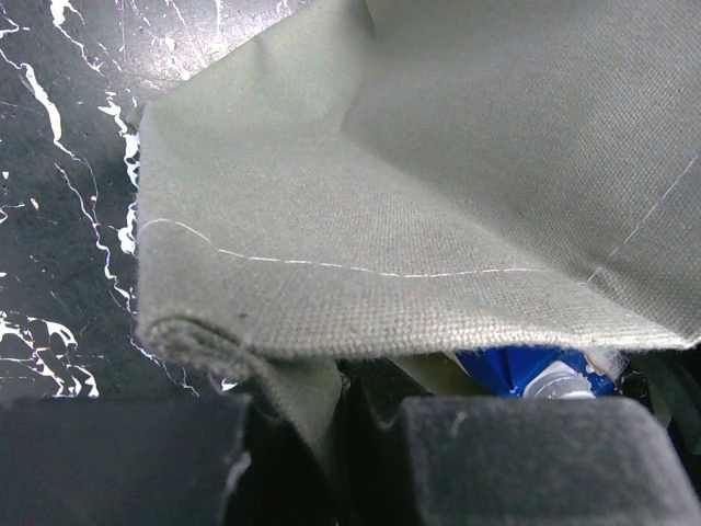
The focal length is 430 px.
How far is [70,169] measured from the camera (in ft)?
0.981

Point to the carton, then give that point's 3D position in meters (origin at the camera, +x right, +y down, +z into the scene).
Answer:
(526, 367), at (0.117, 0.065, 0.272)

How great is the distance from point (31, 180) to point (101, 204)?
0.045 m

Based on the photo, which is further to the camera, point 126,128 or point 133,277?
point 133,277

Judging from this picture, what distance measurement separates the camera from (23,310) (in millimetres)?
314

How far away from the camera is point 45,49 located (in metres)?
0.275

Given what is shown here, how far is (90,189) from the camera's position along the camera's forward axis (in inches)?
12.11

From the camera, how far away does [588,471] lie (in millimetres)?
29

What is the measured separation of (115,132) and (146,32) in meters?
0.072

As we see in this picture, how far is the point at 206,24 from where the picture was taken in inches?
12.02

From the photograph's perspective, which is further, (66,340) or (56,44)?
(66,340)

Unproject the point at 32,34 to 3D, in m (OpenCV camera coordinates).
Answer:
(-0.198, -0.147, 0.270)

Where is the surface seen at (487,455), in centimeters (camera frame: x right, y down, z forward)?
(1.0, 1.3, 3.0)

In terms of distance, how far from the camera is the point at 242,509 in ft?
0.110

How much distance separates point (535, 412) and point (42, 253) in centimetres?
36.1

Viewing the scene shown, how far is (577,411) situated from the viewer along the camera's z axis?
32 mm
